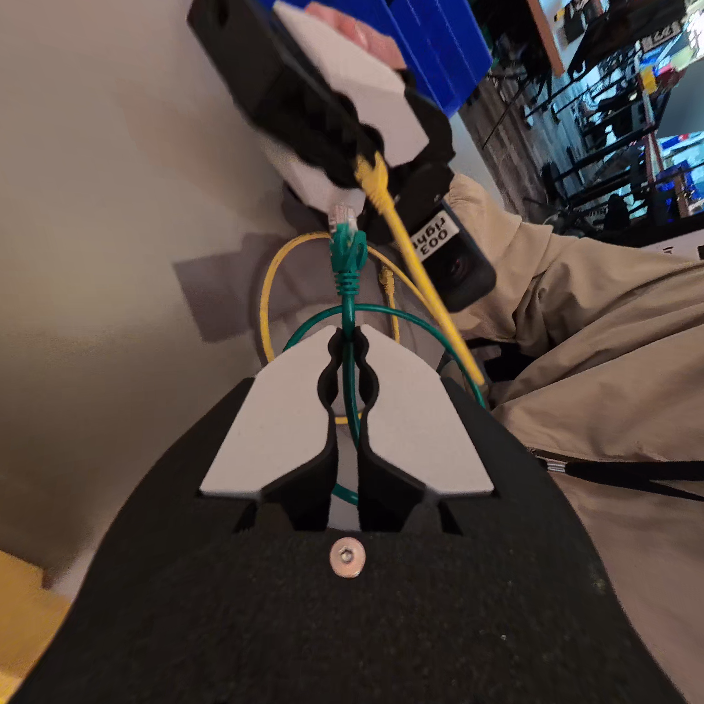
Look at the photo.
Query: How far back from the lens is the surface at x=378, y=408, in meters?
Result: Approximately 0.083 m.
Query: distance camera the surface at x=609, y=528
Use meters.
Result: Its depth is about 0.275 m.
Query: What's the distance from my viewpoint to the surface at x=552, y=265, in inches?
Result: The camera is 14.8 in from the surface at x=552, y=265.
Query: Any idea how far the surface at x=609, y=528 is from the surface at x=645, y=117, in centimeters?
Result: Estimated: 483.9 cm.
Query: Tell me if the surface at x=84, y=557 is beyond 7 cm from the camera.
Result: yes
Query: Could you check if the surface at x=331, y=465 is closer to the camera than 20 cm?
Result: yes
